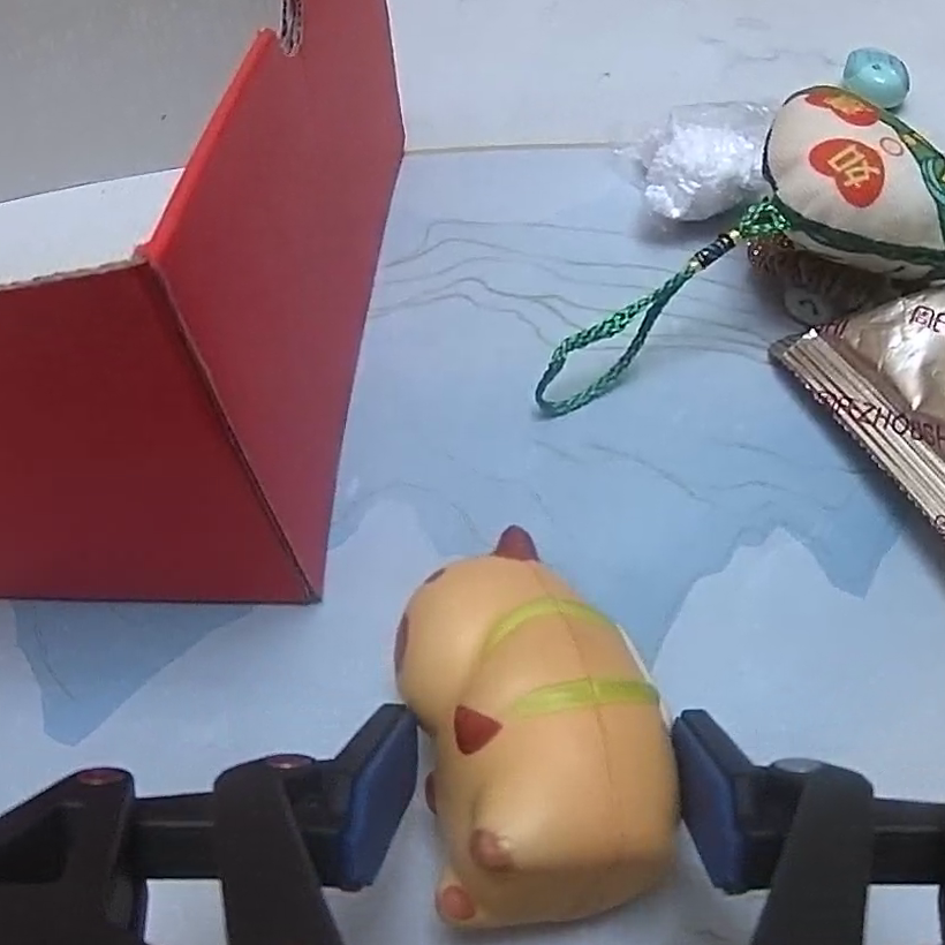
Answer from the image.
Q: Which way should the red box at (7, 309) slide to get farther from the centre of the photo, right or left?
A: Left.
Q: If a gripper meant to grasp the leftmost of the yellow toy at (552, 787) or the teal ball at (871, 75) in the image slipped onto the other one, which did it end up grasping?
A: The teal ball.
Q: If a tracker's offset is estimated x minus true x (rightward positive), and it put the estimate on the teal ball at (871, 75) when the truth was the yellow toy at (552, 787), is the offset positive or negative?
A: Positive.
